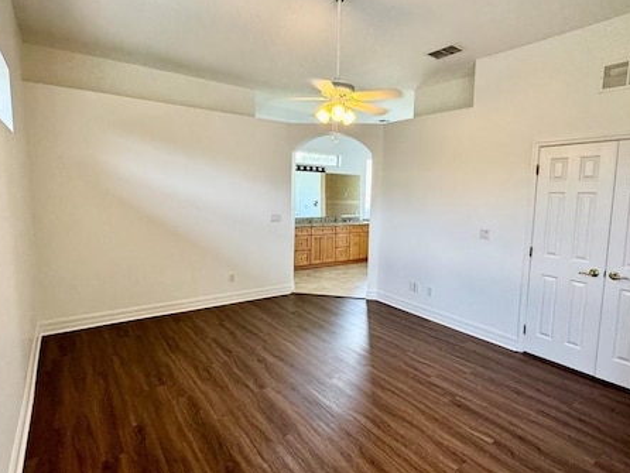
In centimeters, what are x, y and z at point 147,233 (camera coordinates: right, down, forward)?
(-199, -4, 453)

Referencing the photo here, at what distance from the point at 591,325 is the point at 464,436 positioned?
171cm

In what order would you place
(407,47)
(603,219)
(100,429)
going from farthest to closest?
(407,47)
(603,219)
(100,429)

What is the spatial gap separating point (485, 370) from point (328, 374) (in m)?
1.42

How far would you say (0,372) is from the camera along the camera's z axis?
6.13 feet

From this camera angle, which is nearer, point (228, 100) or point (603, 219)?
point (603, 219)

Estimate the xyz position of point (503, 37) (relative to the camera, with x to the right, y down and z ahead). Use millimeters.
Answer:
(1781, -1871, 3243)

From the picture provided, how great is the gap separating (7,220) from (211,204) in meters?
2.59

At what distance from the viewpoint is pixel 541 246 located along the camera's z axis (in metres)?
3.36

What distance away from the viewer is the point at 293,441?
230cm

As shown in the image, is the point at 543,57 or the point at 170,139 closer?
the point at 543,57

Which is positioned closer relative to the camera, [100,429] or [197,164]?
[100,429]

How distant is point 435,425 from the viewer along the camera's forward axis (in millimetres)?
2424

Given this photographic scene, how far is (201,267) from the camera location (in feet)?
16.2

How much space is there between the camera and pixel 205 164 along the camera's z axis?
15.7ft

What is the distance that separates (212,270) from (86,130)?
2150mm

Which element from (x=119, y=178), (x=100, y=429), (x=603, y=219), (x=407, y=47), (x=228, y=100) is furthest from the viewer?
(x=228, y=100)

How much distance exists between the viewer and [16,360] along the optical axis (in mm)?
2356

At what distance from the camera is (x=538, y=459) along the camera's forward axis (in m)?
2.09

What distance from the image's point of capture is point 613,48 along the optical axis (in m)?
2.78

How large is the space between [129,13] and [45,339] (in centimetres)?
325

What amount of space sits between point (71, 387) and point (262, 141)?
3513 millimetres

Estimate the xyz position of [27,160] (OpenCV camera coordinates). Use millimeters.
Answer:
(-2771, -746, 3726)
